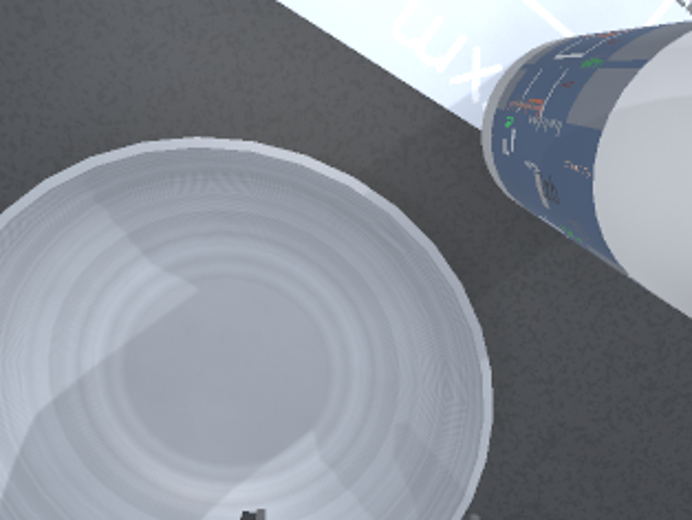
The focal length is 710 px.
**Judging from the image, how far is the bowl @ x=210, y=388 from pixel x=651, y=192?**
Approx. 0.188 m.

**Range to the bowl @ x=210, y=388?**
Approx. 0.272 m.

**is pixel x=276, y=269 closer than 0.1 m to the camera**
Nope.

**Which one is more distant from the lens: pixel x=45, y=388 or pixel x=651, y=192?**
Pixel x=45, y=388.

